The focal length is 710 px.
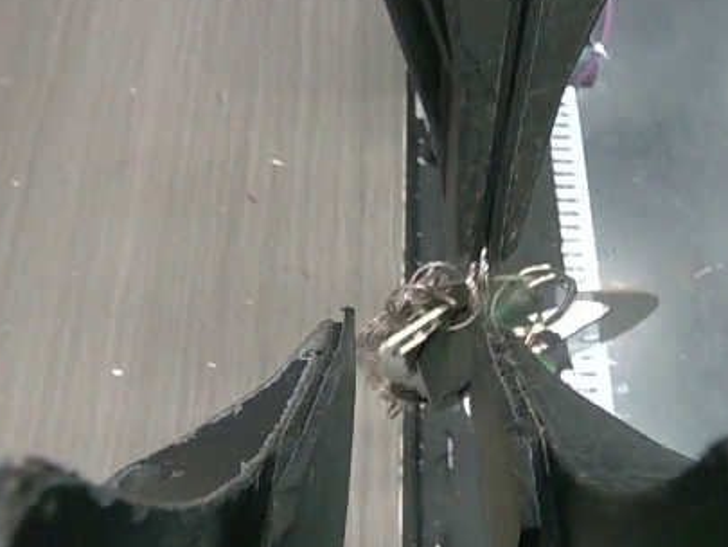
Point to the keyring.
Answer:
[536,297]

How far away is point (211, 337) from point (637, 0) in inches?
17.53

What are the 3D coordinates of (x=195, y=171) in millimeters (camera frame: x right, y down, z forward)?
(-126, -76, 541)

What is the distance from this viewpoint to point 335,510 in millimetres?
117

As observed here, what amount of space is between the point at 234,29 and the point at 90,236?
0.207 metres

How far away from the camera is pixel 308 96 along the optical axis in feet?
1.842

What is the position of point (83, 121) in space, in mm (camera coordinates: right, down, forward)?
(-216, -118, 564)

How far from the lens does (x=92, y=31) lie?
23.48 inches

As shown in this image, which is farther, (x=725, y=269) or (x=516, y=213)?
(x=725, y=269)

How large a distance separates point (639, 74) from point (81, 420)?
1.591ft

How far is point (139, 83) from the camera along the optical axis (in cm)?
57.5

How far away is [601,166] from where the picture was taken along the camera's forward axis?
1.713 ft

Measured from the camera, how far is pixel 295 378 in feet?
0.352

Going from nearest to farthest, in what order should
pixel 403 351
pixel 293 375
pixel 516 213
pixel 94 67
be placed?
pixel 293 375 → pixel 516 213 → pixel 403 351 → pixel 94 67

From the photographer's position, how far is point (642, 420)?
0.450 metres

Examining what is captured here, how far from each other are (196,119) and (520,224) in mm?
453

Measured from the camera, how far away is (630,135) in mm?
531
